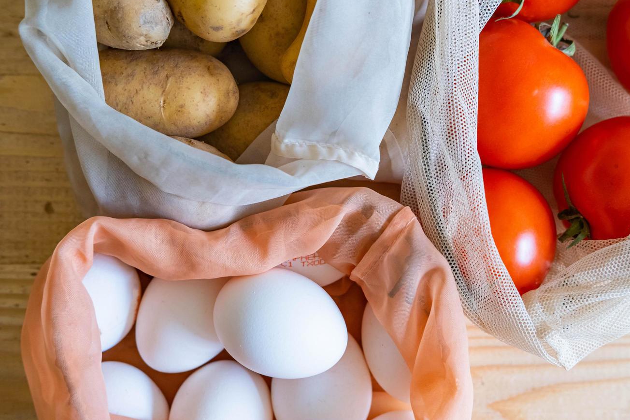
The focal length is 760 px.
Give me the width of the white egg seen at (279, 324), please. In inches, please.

roughly 1.7 inches

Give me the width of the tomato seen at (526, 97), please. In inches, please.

roughly 2.6 inches

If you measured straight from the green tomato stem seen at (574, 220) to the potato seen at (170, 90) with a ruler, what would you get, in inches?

roughly 7.8 inches

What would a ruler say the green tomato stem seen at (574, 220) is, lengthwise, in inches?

roughly 1.3 inches

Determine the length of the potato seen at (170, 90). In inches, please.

roughly 2.4 inches

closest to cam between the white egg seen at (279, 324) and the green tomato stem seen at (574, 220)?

the white egg

